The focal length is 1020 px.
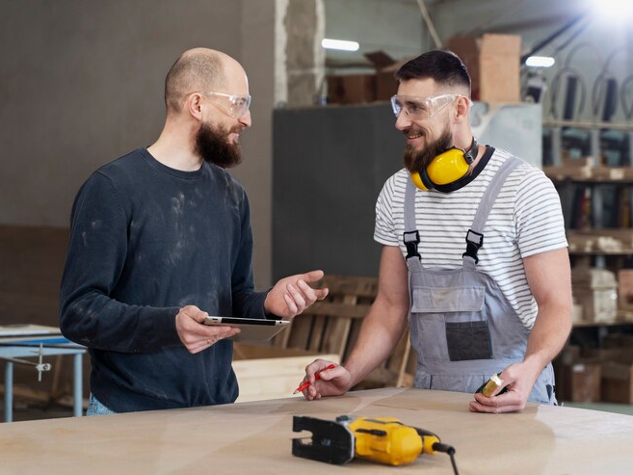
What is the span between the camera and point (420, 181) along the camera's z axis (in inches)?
116

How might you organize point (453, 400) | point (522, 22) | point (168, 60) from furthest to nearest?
point (522, 22), point (168, 60), point (453, 400)

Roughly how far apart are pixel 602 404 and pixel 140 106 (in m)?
4.60

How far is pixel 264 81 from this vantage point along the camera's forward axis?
7267mm

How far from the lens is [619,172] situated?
330 inches

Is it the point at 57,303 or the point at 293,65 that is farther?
the point at 57,303

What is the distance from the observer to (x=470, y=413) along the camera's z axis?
2.50 meters

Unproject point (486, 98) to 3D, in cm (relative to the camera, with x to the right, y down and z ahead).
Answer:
(106, -87, 636)

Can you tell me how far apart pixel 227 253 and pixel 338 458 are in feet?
3.54

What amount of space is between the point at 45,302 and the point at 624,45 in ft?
29.4

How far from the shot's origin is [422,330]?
2.98 metres

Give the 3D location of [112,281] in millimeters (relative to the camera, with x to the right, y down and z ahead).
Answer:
(-528, 114, 2641)

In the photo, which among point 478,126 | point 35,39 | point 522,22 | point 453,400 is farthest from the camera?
point 522,22

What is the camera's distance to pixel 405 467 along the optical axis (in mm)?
1941

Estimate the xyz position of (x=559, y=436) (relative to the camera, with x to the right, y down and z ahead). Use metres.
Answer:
(0.53, 0.44, 2.23)

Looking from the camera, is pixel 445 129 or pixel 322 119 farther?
pixel 322 119

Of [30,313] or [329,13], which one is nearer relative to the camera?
[30,313]

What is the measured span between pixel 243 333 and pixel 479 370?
71 centimetres

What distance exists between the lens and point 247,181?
7.46 meters

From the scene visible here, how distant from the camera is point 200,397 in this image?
2.76 metres

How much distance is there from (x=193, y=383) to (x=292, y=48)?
4777mm

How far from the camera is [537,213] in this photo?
279 cm

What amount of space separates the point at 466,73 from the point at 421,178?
0.39 metres
